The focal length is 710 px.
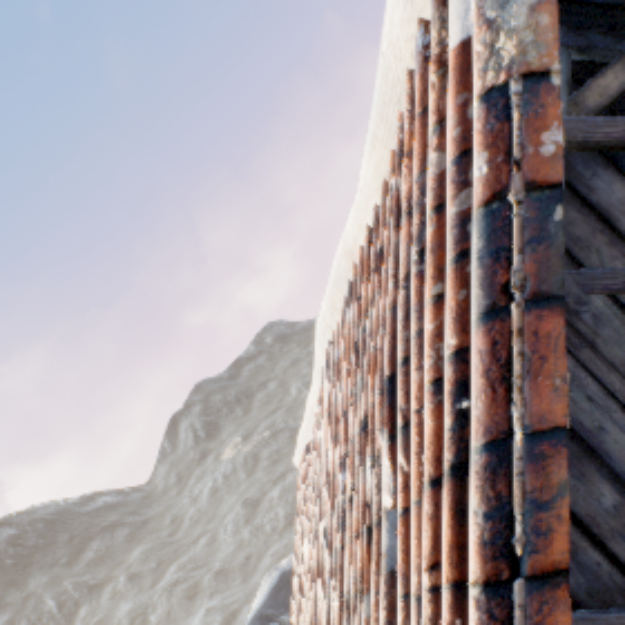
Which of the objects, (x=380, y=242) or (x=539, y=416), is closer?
(x=539, y=416)

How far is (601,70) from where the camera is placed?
218 cm

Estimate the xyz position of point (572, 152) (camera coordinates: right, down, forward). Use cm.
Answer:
(74, -43, 210)

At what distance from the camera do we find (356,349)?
10.3 feet

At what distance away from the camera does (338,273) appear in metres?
3.80

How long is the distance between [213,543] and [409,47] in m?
79.7

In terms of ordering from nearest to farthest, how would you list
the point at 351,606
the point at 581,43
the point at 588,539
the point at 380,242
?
the point at 588,539 < the point at 581,43 < the point at 351,606 < the point at 380,242

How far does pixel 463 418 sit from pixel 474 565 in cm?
31

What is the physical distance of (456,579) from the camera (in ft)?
3.98

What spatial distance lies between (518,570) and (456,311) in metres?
0.54

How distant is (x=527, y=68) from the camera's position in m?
1.33

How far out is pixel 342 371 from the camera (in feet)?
12.1

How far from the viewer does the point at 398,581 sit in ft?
5.69

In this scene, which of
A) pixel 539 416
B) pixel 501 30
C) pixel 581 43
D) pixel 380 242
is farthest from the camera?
pixel 380 242

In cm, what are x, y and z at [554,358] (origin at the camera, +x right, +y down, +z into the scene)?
(39, 8, 114)

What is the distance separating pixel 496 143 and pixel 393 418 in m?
1.00

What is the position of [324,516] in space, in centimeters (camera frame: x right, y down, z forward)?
(8, 124, 411)

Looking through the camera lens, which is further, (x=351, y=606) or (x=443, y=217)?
(x=351, y=606)

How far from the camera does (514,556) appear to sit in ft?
3.38

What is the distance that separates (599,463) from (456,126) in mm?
892

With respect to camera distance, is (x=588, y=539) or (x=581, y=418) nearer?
(x=588, y=539)

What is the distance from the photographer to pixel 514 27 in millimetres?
1368

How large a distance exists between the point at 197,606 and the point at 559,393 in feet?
217
